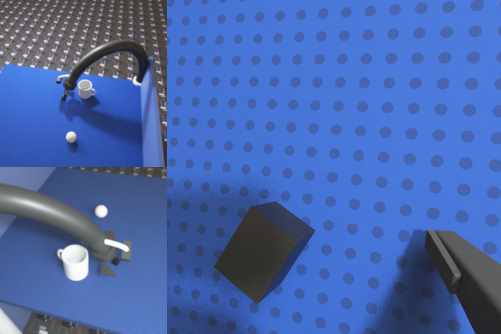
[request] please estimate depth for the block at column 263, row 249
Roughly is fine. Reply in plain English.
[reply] Seen from the camera, the block at column 263, row 249 lies at a depth of 4 inches.
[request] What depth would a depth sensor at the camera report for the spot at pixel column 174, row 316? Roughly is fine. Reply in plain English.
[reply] In this image, the depth of the spot at pixel column 174, row 316 is roughly 5 inches.
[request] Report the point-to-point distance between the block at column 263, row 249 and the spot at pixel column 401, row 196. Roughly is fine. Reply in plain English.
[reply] Taking depth into account, the block at column 263, row 249 and the spot at pixel column 401, row 196 are 2 inches apart.
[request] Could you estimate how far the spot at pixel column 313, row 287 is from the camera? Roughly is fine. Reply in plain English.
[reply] The depth of the spot at pixel column 313, row 287 is 5 inches.
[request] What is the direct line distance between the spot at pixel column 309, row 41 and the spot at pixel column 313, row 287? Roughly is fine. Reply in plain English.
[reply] From the spot at pixel column 309, row 41 to the spot at pixel column 313, row 287 it is 4 inches.
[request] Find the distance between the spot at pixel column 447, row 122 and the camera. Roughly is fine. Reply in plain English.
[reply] From the viewpoint of this photo, the spot at pixel column 447, row 122 is 5 inches away.
